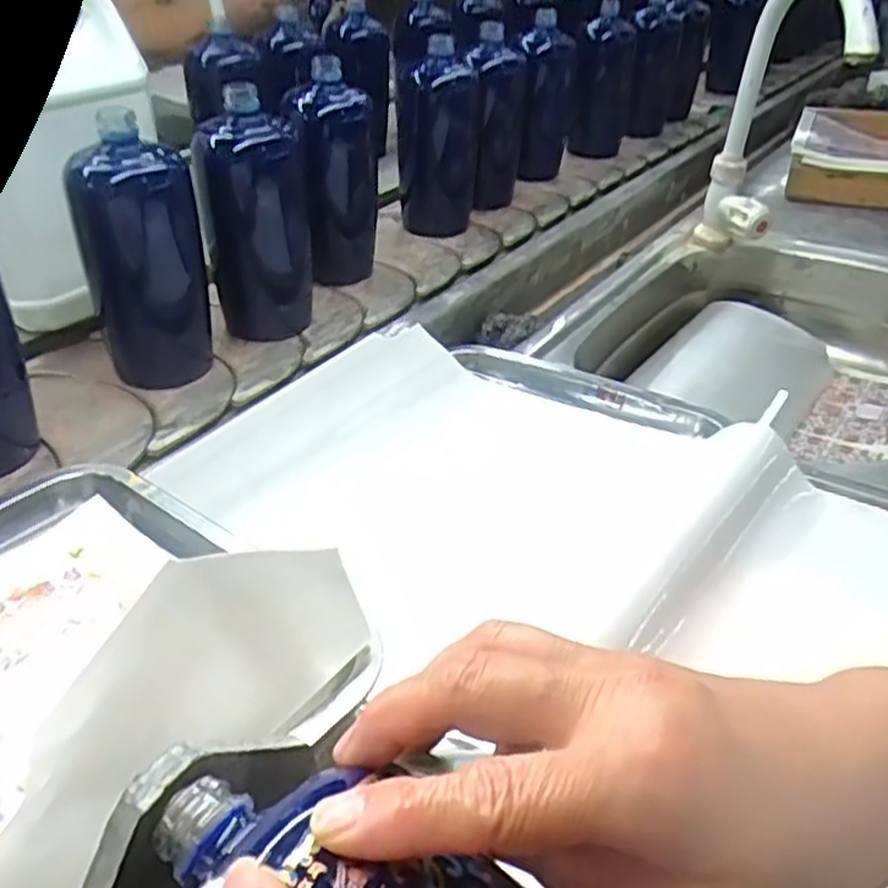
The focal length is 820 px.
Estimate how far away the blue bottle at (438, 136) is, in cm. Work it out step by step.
Edge pixels: (438, 34), (438, 237)
Actual size ≈ 21.4 cm
Size in pixels = 237 − 34 = 203 px
Distance from the camera = focal length × actual size ÷ size in pixels = 820 × 21.4 ÷ 203 = 86.4 cm
